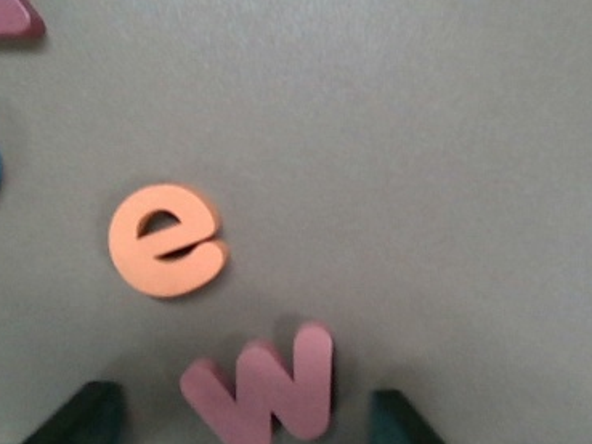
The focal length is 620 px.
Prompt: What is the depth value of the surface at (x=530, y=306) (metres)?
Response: 0.148m

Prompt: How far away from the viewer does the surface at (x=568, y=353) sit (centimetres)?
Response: 14.9cm

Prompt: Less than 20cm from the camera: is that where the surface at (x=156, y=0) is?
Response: Yep

